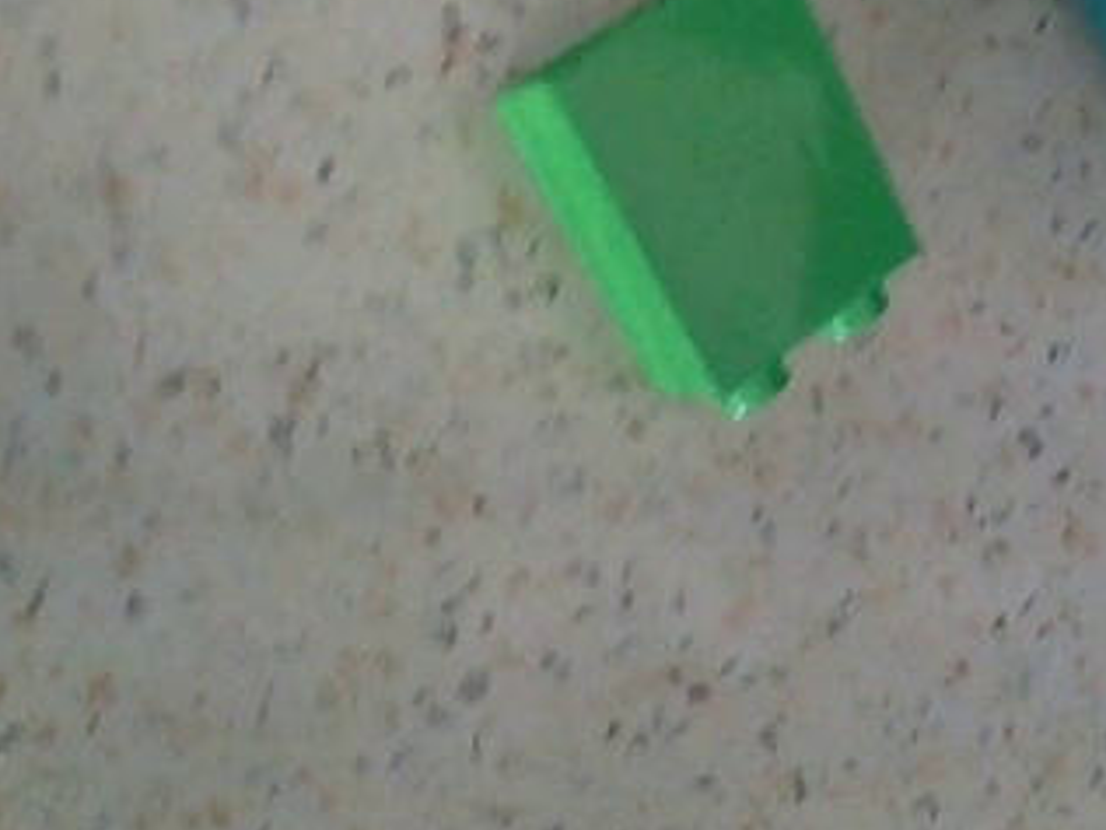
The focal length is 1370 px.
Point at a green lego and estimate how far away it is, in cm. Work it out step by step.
Position in the image: (701, 152)
Endpoints: (631, 15), (814, 334)
Size in pixels = sqrt((814 - 631)^2 + (334 - 15)^2) = 368 px
Physical size ≈ 3.9 cm
Distance from the camera = focal length * physical size / size in pixels = 1370 * 3.9 / 368 = 14.5 cm
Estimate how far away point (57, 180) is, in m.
0.128
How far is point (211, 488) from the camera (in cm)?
13.8
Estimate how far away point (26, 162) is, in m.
0.126
